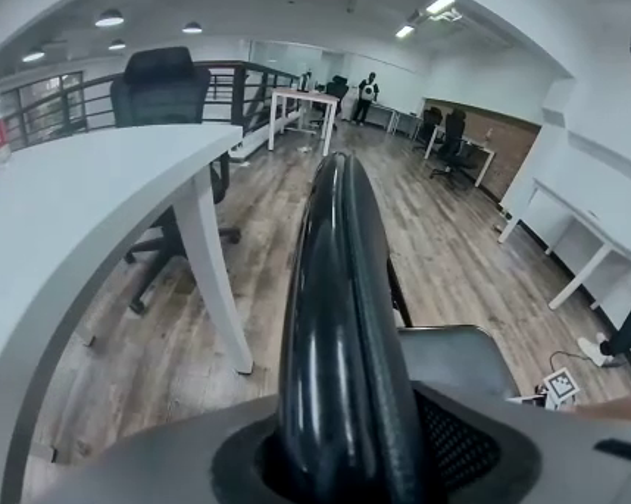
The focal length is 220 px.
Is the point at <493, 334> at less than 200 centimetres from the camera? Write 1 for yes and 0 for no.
1
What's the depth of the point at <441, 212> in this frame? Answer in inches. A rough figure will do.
That's 83 inches.
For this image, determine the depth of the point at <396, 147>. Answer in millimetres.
About 4393 millimetres.
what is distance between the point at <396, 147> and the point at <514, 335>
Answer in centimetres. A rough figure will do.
Somewhere around 449 centimetres.
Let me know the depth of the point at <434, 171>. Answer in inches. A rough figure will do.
125 inches or so.
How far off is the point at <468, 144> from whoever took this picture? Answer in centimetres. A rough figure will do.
Roughly 300 centimetres from the viewpoint.
